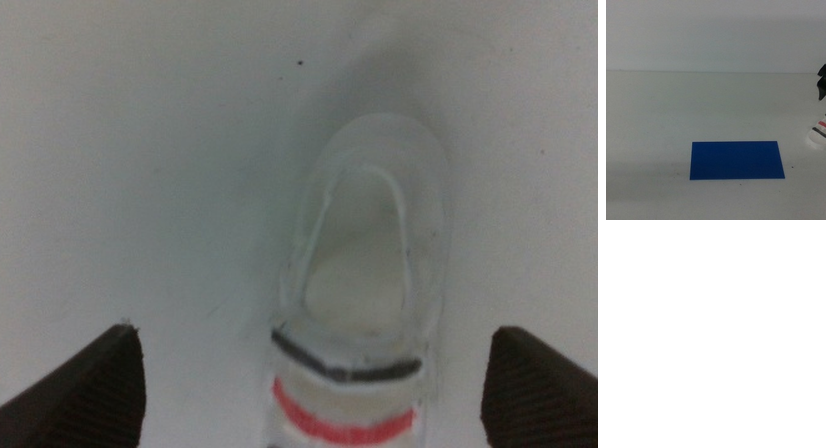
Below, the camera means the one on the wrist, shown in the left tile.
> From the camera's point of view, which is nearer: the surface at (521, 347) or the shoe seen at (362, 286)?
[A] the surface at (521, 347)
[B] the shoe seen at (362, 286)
[A] the surface at (521, 347)
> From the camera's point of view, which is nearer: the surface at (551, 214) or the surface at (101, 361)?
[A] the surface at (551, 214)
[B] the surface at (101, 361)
[B] the surface at (101, 361)
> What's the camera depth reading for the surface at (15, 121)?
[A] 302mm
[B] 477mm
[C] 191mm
[C] 191mm
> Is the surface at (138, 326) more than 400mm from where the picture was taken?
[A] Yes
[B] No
[B] No
